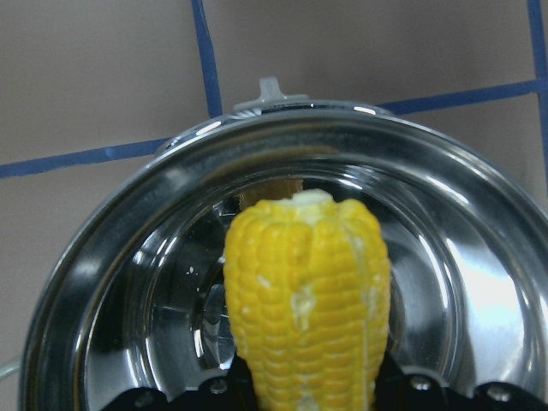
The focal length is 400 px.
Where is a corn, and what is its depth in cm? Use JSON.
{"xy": [306, 265], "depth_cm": 10.2}
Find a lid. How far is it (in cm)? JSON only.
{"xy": [130, 316], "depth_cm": 21.3}
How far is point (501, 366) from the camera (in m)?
0.20
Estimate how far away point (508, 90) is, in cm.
28.8
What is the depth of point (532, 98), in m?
0.29
